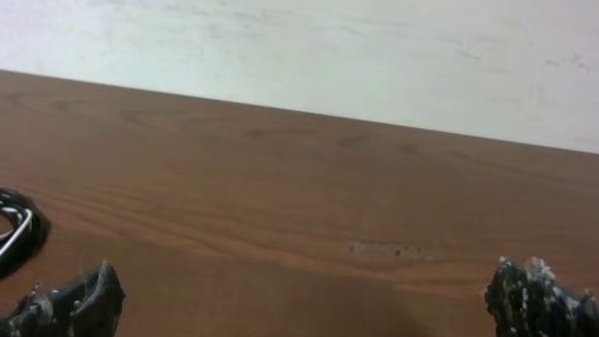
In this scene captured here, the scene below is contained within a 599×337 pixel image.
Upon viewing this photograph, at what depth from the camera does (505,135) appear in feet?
1.955

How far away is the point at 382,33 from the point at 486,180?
0.256m

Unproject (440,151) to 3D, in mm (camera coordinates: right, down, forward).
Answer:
(208, -25, 542)

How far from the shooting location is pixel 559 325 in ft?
0.230

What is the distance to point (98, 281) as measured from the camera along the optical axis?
86mm

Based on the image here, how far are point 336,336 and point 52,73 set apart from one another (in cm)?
67.5

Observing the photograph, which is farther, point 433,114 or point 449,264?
point 433,114

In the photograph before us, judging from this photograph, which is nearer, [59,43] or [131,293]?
[131,293]

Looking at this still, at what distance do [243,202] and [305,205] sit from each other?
0.068 metres

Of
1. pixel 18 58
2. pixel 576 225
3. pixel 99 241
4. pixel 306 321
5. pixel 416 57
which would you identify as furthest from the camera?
pixel 18 58

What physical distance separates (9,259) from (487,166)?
551 mm

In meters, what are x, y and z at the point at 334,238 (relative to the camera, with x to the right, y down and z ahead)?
(0.034, 0.069, 0.362)

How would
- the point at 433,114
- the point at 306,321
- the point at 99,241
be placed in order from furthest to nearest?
the point at 433,114 > the point at 99,241 > the point at 306,321

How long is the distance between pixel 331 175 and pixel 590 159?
423mm

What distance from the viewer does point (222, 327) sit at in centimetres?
27.0

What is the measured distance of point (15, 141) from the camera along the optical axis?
462 mm

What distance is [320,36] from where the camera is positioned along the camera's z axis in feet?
1.835

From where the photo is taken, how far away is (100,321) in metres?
0.084

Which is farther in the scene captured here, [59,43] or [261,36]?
[59,43]

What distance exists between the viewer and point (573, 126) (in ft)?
1.883

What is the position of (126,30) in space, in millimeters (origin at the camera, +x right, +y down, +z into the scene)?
(-282, -226, 596)

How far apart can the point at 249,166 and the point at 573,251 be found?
367 millimetres

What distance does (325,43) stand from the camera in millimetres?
563
